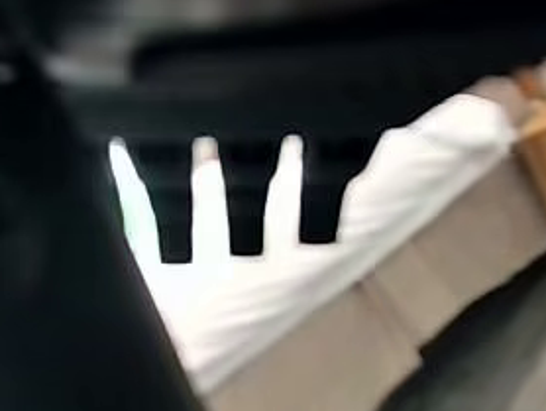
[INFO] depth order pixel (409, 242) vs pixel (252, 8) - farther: pixel (409, 242)
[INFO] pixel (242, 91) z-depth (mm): 79
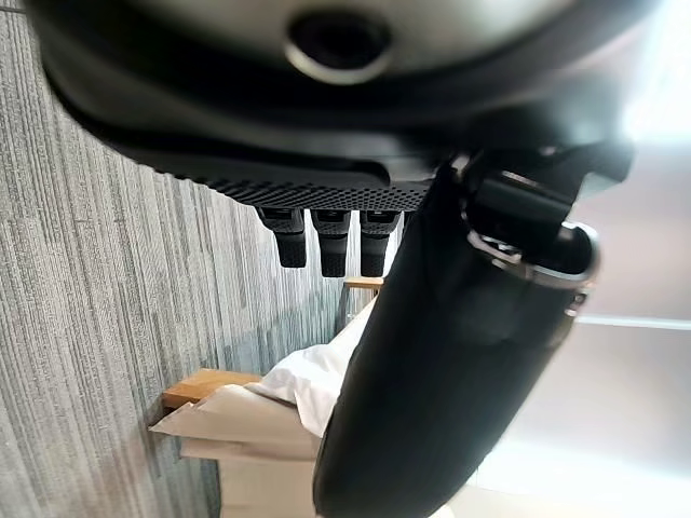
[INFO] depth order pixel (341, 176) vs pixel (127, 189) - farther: pixel (127, 189)
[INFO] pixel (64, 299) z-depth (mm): 626
